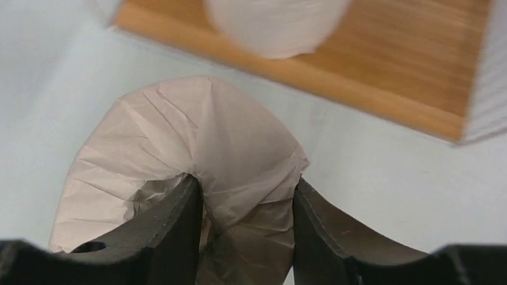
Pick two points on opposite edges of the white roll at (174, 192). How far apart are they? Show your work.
Physical size ≈ 9.7 cm
Opposite edges: (94, 130), (285, 278)
Size in the image = √((285 − 94)² + (278 − 130)²) = 242 px
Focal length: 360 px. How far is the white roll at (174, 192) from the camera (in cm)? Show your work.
Distance = focal length × physical size / size in the image = 360 × 9.7 / 242 = 14.4 cm
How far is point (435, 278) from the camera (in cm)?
4.0
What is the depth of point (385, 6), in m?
0.290
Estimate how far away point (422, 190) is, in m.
0.273
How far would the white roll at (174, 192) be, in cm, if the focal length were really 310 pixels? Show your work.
Distance = focal length × physical size / size in the image = 310 × 9.7 / 242 = 12.4 cm
